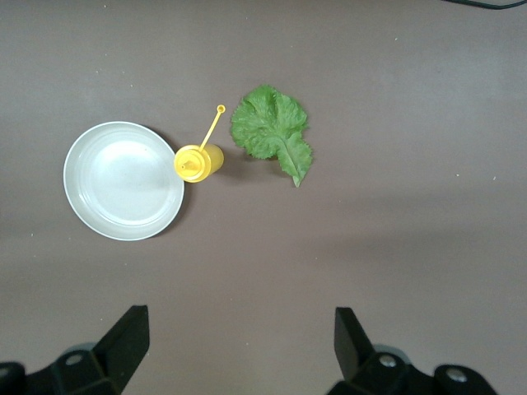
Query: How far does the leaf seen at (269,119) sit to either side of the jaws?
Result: 21 millimeters right
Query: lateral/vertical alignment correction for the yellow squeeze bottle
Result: 72 millimeters left / 77 millimeters up
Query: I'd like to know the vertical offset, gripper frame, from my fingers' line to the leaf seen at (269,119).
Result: 145 millimeters up
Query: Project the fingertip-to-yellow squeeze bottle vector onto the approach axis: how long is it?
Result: Approx. 242 millimeters
